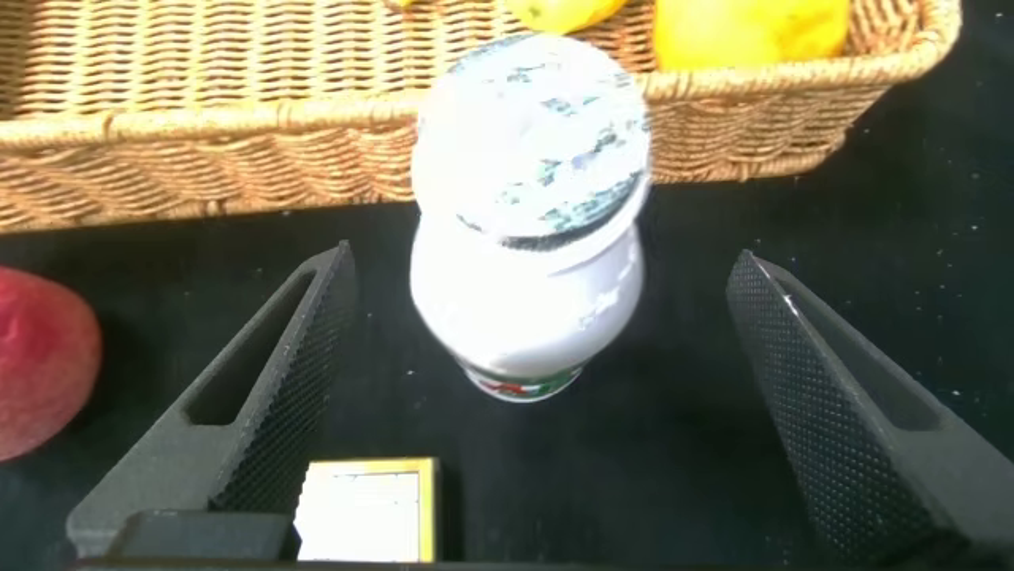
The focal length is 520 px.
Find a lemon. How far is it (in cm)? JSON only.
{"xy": [713, 32], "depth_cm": 17.6}
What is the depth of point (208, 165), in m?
0.184
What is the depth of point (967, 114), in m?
0.214
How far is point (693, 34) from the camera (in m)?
0.181
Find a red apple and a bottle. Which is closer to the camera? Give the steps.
Red apple: at (51, 338), depth: about 17.7 cm
Bottle: at (544, 291), depth: about 8.4 cm
Depths: 8.4 < 17.7
Answer: bottle
